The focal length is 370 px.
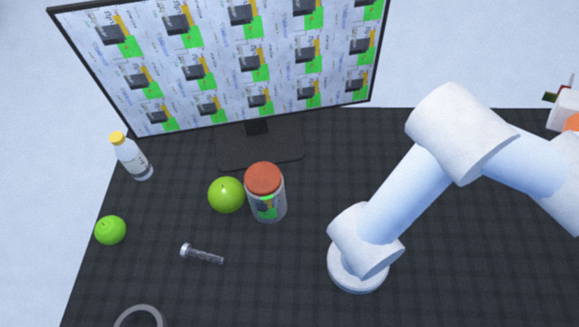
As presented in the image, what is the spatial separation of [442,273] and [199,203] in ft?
1.76

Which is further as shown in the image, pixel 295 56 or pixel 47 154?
pixel 47 154

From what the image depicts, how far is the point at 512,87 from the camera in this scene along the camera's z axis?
1839mm

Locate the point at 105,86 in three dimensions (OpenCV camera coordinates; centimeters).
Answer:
(-35.1, -14.8, 70.6)

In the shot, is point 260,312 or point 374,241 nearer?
point 374,241

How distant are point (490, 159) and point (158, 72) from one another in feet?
1.89

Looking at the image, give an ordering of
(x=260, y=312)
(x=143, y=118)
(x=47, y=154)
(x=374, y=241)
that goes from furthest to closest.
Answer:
(x=47, y=154) → (x=143, y=118) → (x=260, y=312) → (x=374, y=241)

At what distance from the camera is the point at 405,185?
0.51 meters

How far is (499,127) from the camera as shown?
42.5 cm

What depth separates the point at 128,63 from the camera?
672mm

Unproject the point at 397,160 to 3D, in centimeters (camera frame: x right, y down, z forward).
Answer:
(25.8, -0.8, 88.2)

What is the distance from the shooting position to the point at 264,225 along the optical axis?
2.662ft

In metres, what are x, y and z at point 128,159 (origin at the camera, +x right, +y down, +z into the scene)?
(-0.353, -0.009, 0.810)

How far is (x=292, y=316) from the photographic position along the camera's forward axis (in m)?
0.71

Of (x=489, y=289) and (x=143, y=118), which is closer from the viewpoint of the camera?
(x=489, y=289)

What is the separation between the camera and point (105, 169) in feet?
5.61

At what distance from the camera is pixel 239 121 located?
860 mm

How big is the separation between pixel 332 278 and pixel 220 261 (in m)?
0.23

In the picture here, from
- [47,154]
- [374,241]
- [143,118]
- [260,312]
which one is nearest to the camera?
[374,241]

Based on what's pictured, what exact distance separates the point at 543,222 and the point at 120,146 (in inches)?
35.79

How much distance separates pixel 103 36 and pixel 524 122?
3.120 ft

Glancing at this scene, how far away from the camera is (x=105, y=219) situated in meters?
0.78

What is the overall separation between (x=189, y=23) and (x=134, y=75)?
160mm
